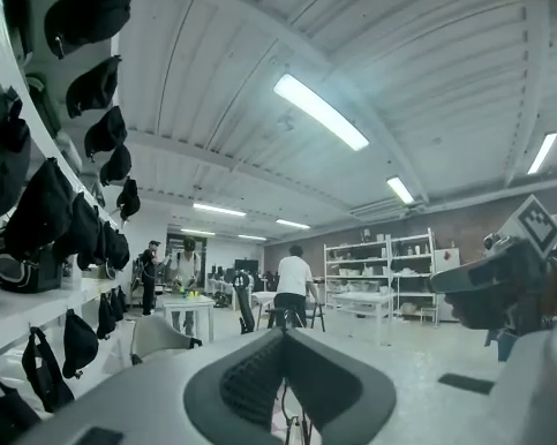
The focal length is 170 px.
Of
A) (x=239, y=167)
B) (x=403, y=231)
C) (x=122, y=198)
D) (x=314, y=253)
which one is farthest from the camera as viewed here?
(x=314, y=253)

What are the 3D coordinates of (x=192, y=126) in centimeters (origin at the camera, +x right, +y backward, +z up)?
(-108.8, -198.3, 125.0)

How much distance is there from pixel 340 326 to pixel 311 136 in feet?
11.288

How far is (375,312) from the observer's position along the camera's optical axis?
1.970 metres

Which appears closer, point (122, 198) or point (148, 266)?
point (122, 198)

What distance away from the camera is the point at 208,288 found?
16.167ft

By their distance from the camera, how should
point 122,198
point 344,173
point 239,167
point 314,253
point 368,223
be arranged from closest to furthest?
point 122,198 → point 239,167 → point 344,173 → point 368,223 → point 314,253

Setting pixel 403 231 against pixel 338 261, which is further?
pixel 338 261

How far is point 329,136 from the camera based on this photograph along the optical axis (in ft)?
7.184

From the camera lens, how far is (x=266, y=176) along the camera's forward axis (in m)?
3.028

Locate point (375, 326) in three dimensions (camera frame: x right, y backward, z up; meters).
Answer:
(1.959, -2.827, -2.049)

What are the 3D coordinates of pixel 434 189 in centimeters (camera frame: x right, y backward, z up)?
(342.6, -310.1, 82.7)

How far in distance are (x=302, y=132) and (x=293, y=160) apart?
0.641 m

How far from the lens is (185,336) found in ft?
3.519

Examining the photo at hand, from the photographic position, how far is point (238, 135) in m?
2.215

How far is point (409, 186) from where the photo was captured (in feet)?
10.170

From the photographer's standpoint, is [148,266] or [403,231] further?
[403,231]

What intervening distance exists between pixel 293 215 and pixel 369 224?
223.6 centimetres

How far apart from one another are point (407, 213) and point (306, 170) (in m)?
2.884

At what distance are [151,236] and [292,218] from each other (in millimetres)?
3964

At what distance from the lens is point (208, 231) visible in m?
4.876

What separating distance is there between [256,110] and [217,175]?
1.659m

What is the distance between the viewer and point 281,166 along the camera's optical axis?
291.5cm
